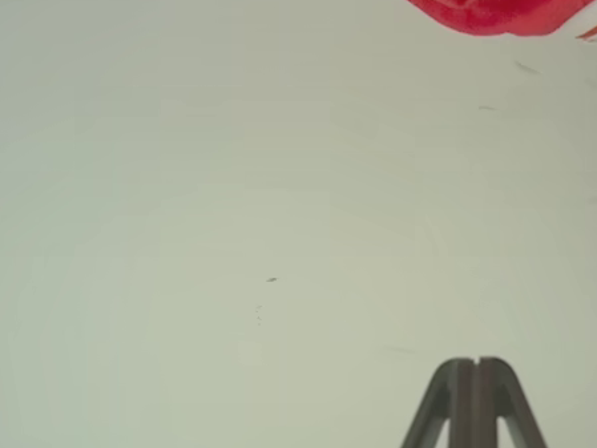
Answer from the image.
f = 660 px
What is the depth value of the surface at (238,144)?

0.64 metres.

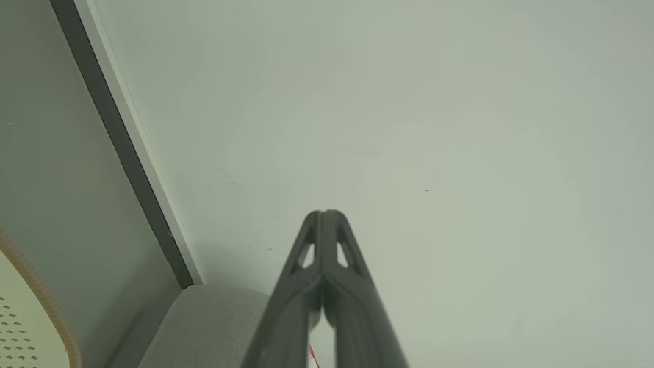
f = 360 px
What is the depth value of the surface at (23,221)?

0.51 metres.

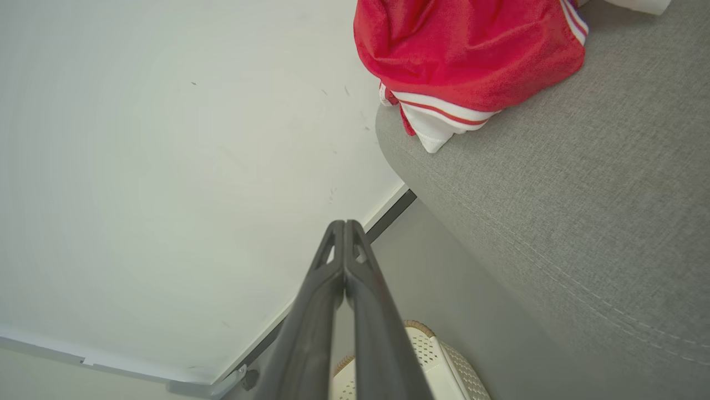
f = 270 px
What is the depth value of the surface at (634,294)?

0.13 metres.

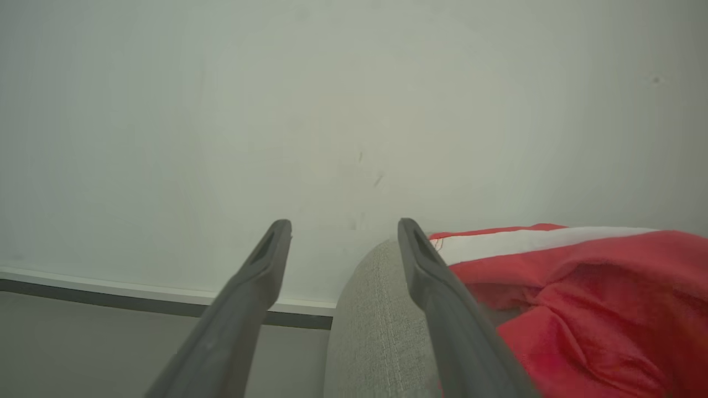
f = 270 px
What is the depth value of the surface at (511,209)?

0.44 metres.

